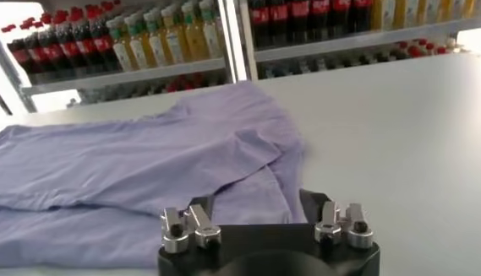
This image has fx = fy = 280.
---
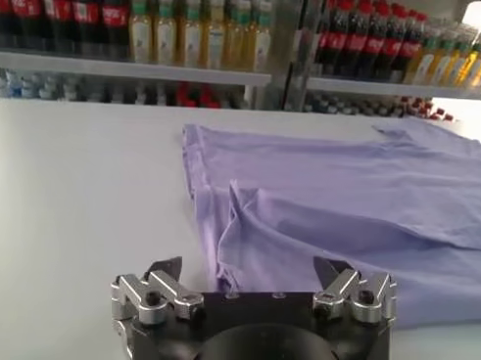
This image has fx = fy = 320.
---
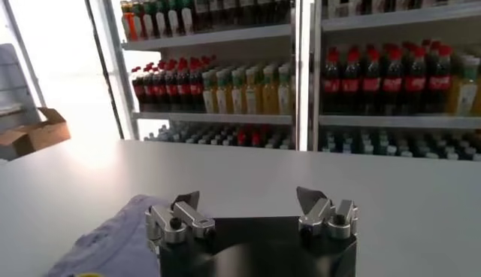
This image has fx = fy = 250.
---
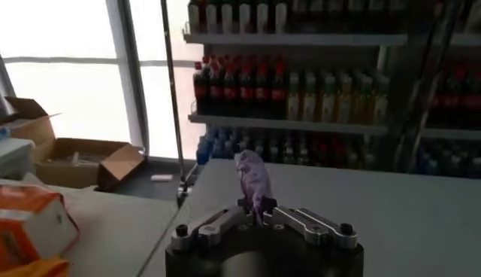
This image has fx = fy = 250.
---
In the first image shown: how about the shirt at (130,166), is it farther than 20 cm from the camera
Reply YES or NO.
YES.

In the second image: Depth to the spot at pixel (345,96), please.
Approximately 138.7 cm.

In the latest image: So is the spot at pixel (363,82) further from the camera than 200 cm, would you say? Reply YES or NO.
NO.

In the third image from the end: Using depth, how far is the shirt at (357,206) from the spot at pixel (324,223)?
Approximately 7.8 cm.

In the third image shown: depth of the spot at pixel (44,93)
Approximately 256.2 cm.

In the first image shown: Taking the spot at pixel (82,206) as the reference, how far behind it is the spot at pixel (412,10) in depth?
Approximately 58.9 cm.

